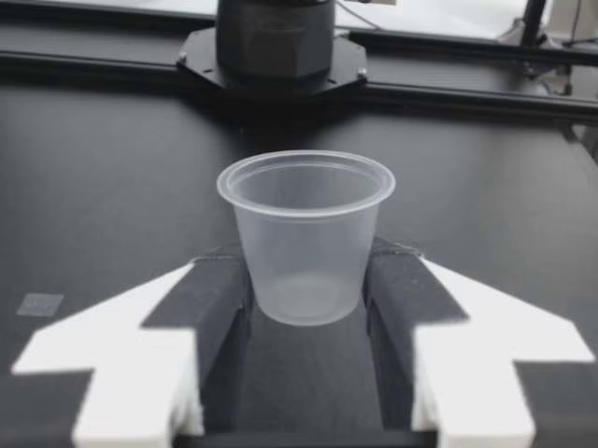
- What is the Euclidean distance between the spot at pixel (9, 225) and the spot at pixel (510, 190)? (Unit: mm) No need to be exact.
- 385 millimeters.
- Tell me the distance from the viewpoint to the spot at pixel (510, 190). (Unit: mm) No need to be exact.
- 496 millimeters.
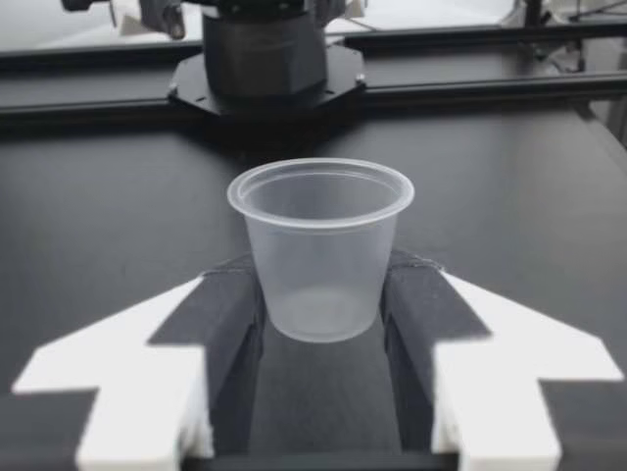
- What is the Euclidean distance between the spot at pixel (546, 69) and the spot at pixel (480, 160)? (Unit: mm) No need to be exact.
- 216 millimeters.
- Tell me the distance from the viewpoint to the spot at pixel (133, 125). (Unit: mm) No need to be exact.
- 618 millimeters.
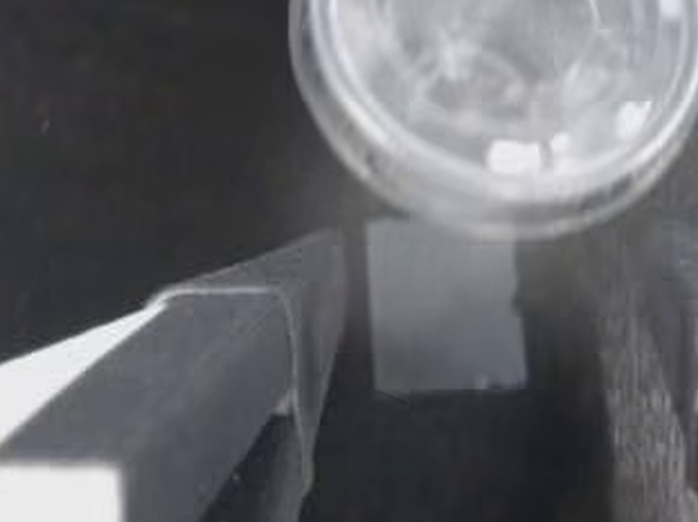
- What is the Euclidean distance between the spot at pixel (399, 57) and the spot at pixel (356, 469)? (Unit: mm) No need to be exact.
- 50 millimeters.
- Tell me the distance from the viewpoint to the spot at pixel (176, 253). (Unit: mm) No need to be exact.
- 170 millimeters.
